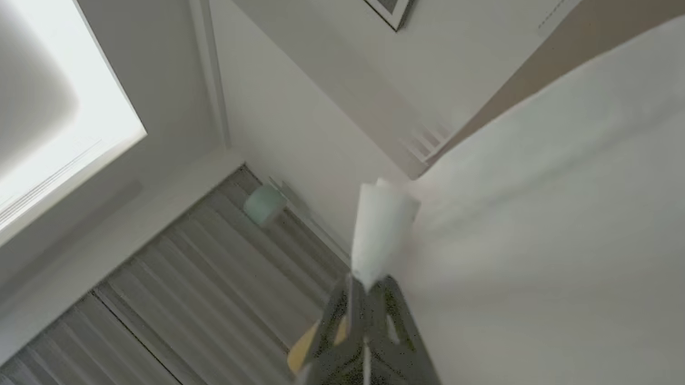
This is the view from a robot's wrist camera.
Am I right that the spot at [71, 334] is closer to the camera than the spot at [69, 110], or not?
=> No
Am I right that the spot at [113, 38] is closer to the camera than the spot at [284, 221], or not?
=> Yes
Am I right that the spot at [65, 214] is closer to the camera than the spot at [219, 187], or not?
=> Yes
